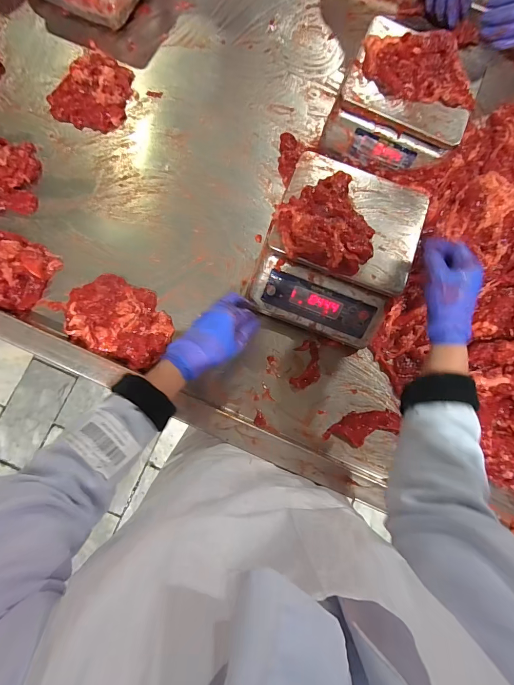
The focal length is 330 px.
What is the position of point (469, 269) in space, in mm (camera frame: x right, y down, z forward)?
(268, -92, 422)

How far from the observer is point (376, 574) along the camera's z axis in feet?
0.674

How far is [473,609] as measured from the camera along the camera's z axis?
0.752 ft

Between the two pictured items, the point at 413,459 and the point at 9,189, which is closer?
the point at 413,459

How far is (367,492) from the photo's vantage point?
1.684ft

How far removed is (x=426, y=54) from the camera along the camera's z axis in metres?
0.547

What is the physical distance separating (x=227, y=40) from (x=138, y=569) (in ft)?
3.073

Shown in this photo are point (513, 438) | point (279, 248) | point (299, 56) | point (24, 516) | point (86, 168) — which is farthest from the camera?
point (299, 56)

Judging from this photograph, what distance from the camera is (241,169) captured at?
0.666 meters

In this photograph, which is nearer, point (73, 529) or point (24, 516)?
point (24, 516)

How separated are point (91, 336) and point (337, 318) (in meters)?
0.402

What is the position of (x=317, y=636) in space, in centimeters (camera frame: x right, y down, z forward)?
(2.7, 13.0, 14.8)

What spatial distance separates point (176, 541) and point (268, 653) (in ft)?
0.357

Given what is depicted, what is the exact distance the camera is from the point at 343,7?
2.418 feet

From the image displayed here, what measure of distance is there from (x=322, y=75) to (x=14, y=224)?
0.686 m

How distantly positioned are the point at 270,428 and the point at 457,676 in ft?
1.333

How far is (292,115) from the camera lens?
69.0cm

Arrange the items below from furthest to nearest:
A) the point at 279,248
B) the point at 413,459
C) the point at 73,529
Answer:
1. the point at 279,248
2. the point at 413,459
3. the point at 73,529

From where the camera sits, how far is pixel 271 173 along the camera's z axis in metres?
0.664

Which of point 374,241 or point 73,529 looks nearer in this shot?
point 73,529

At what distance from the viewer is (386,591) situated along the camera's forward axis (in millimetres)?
193

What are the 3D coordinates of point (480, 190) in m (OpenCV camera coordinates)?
(0.395, -0.269, 0.591)

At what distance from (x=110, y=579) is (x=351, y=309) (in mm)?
470
